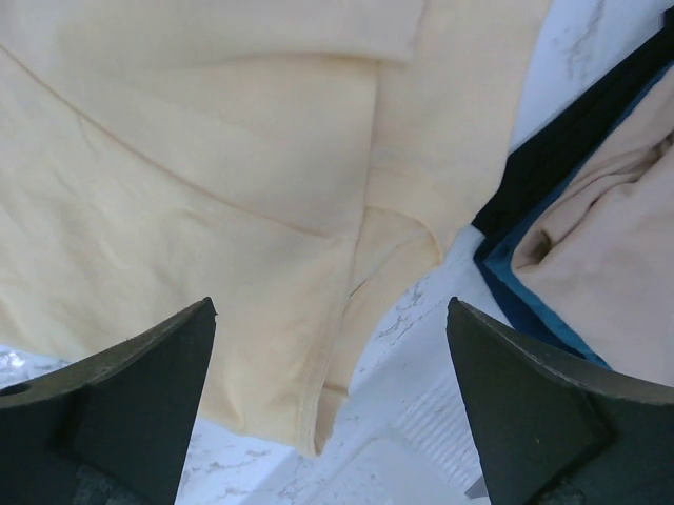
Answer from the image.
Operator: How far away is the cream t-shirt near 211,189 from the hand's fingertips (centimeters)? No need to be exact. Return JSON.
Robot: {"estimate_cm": 11}
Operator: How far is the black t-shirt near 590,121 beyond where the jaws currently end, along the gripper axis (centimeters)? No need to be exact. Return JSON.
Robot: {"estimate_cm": 17}
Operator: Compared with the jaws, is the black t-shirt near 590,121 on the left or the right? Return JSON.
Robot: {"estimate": "right"}
